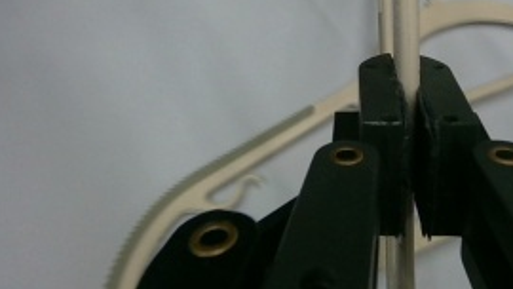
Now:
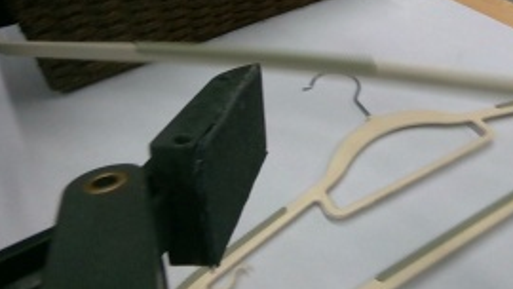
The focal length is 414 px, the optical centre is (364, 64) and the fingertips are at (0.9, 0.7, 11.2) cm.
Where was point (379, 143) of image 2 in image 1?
[440, 37]
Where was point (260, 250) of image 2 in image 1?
[276, 158]
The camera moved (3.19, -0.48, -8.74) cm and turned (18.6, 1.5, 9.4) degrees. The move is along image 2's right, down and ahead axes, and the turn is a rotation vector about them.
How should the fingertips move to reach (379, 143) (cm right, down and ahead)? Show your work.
In image 1: (440, 37)
Lens distortion: small
Without the rotation = (440, 37) rotated by (-18.6, -1.5, -9.4) degrees = (436, 161)
Parallax in x = 436 − 379 = 57 px
Pixels from centre = 436 − 364 = 72 px
Depth = (focal length × move right − pixels from centre × move ahead) / parallax = (414 × 3.19 − 72 × (-8.74)) / 57 = (1320.66 − (-629.28)) / 57 = 1949.94 / 57 = 34.2 cm
Right of the camera = (x − centre x) × depth / focal length = (379 − 364) × 34.2 / 414 = 1.2 cm
Down from the camera = (y − centre y) × depth / focal length = (143 − 64) × 34.2 / 414 = 6.5 cm
Offset = (right, down, depth) − fingertips = (1.2, 6.5, 34.2) − (0.9, 0.7, 11.2) = (0.3, 5.8, 23.0) cm
If I closed now, would that point be between the fingertips? no
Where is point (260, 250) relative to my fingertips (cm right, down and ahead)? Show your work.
In image 1: (276, 158)
Lens distortion: small
Without the rotation = (276, 158) rotated by (-18.6, -1.5, -9.4) degrees = (282, 334)
Parallax in y = 334 − 250 = 84 px
Pixels from centre = 334 − 64 = 270 px
Depth = (focal length × move down − pixels from centre × move ahead) / parallax = (414 × (-0.48) − 270 × (-8.74)) / 84 = (-198.72 − (-2359.8)) / 84 = 2161.08 / 84 = 25.7 cm
Right of the camera ≈ -6.5 cm
Down from the camera ≈ 11.7 cm
Offset = (right, down, depth) − fingertips = (-6.5, 11.7, 25.7) − (0.9, 0.7, 11.2) = (-7.4, 11.0, 14.5) cm
If I closed now, would that point be between the fingertips? no
